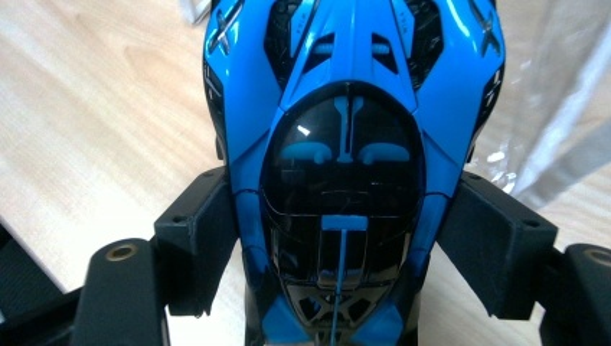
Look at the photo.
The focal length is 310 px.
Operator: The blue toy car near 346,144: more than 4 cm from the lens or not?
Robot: Yes.
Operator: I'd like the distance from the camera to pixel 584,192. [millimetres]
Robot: 165 mm.
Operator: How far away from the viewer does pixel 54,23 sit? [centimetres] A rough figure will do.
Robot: 24 cm.
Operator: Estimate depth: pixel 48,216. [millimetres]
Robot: 178 mm.
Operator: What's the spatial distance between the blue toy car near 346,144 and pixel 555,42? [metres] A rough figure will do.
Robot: 0.22 m.
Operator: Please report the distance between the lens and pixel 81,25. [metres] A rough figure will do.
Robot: 0.24 m.
